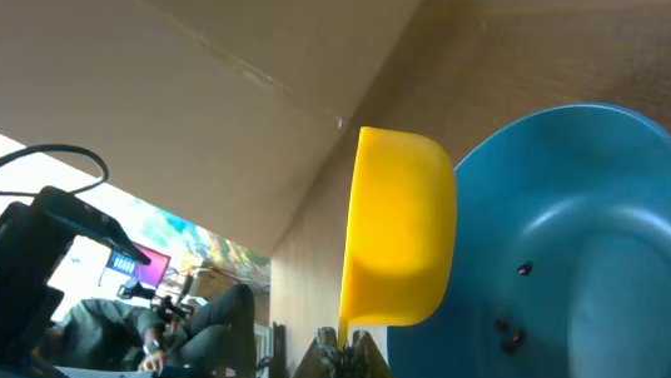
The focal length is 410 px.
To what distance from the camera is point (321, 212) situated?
836 mm

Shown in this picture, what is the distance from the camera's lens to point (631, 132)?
6.28 inches

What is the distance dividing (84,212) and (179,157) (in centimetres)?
68.0

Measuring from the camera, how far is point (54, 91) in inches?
35.19

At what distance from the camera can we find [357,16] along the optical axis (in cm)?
88.7

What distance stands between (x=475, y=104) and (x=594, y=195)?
0.281 m

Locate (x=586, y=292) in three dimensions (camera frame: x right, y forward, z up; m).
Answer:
(0.130, 0.204, -0.054)

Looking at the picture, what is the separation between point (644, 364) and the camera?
0.541 ft

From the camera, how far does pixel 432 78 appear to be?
2.063 feet

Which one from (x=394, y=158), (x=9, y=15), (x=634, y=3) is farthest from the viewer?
(x=9, y=15)

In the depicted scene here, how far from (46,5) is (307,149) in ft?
1.954

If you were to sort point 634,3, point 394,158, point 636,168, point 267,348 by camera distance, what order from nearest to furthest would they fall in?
point 394,158, point 636,168, point 634,3, point 267,348

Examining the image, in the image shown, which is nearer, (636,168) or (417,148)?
(417,148)

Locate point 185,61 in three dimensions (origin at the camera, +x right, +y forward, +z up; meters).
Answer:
(-0.320, 0.890, 0.273)

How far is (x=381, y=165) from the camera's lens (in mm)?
107

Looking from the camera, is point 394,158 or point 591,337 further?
point 591,337

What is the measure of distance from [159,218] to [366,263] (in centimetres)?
277.0

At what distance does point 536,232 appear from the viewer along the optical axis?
0.815 ft

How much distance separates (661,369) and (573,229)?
8.4 cm

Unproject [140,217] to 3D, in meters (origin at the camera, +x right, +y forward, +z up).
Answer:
(-1.228, 2.600, -0.180)

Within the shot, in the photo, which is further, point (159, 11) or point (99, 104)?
point (99, 104)

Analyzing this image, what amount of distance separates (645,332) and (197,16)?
912 mm

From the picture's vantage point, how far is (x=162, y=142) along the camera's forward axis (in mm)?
945
